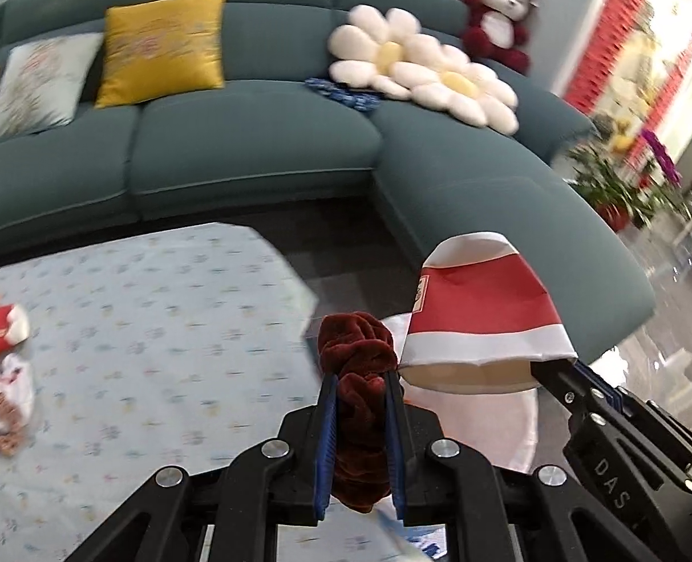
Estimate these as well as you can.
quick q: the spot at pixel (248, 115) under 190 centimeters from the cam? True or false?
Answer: true
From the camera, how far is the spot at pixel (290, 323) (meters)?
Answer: approximately 0.431 meters
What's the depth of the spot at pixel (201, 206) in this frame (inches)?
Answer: approximately 34.0 inches
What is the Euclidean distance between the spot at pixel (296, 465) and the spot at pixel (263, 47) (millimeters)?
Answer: approximately 1369 millimeters
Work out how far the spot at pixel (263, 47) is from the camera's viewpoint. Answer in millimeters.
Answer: approximately 1058 millimeters
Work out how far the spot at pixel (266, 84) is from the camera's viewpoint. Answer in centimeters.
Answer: approximately 104.6 centimeters
